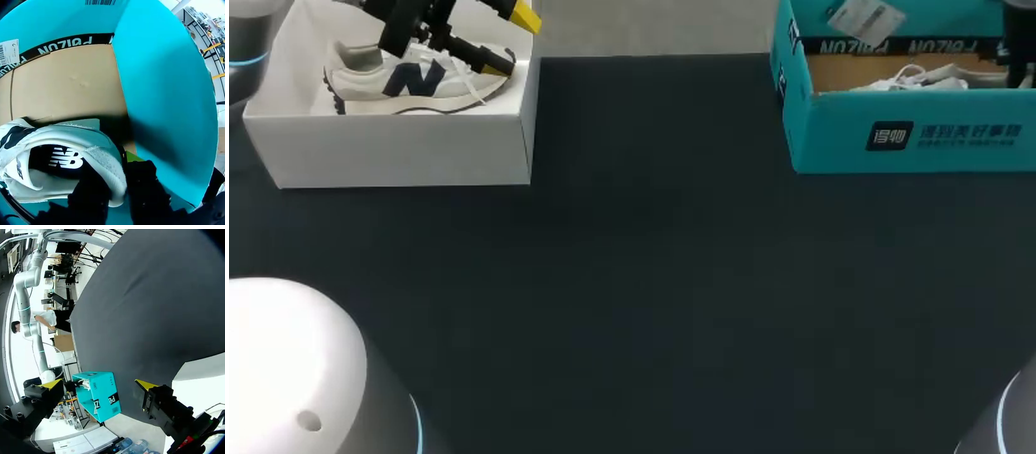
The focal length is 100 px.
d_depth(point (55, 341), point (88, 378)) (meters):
1.77
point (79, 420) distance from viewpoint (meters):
2.26
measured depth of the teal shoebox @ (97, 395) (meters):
0.46
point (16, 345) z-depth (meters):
2.04
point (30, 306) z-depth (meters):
2.58
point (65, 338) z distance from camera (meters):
2.39
